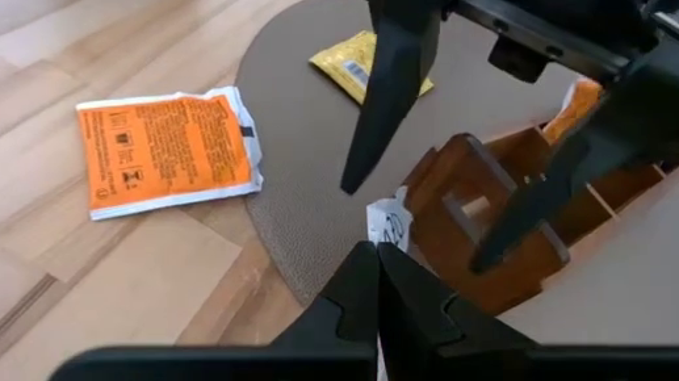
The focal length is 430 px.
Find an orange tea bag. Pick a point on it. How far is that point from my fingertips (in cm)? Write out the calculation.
Where the fingertips would meet: at (377, 264), depth ≈ 11.0 cm
Orange tea bag: at (172, 153), depth ≈ 19.6 cm
Ahead = object depth - fingertip depth = 19.6 - 11.0 = 8.6 cm
Right of the fingertips ≈ -8.7 cm
Down from the fingertips ≈ -3.6 cm
Total distance = √(ahead² + right² + down²) = √(8.6² + (-8.7)² + (-3.6)²) = 12.8 cm
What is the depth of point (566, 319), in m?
0.235
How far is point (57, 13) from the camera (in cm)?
22.9
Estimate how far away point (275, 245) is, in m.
0.198
